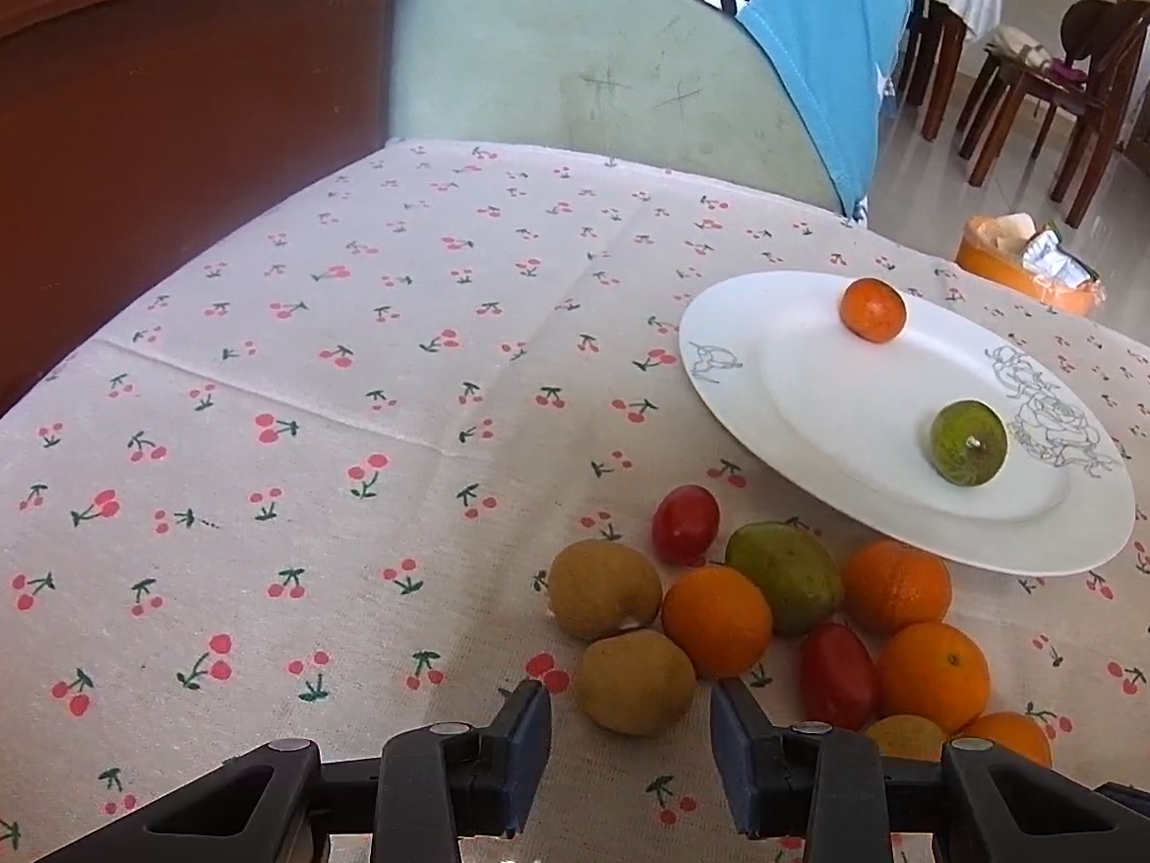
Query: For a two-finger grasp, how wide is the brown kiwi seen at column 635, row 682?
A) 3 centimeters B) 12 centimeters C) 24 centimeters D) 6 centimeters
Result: A)
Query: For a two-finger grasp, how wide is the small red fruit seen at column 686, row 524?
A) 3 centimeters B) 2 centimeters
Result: B)
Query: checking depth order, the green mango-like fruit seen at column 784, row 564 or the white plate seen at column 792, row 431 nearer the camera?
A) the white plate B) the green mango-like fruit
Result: B)
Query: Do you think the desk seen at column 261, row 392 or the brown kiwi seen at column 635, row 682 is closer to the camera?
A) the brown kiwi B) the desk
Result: A)
